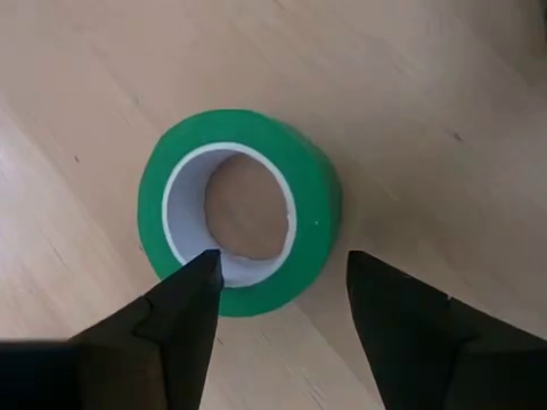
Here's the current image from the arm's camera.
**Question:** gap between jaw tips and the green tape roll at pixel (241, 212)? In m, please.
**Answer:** 0.03

